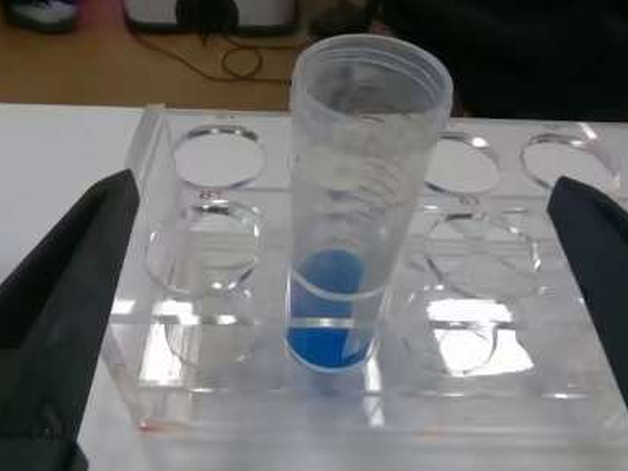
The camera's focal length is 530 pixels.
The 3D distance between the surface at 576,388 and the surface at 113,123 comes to 9.5 in.
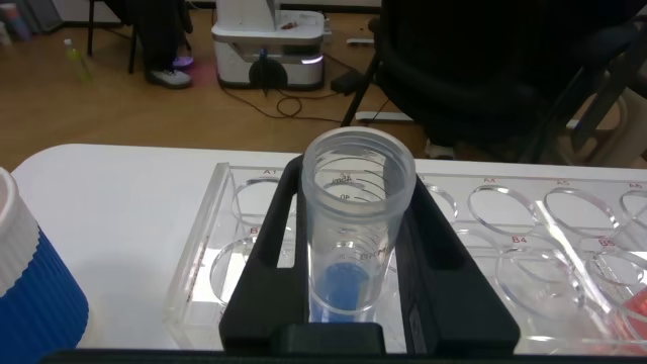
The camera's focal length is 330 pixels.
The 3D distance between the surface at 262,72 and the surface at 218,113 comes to 12.4 in.
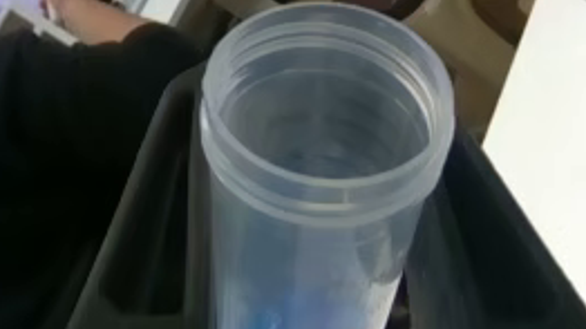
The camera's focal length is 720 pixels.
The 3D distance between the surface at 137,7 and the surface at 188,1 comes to 18.4 in.
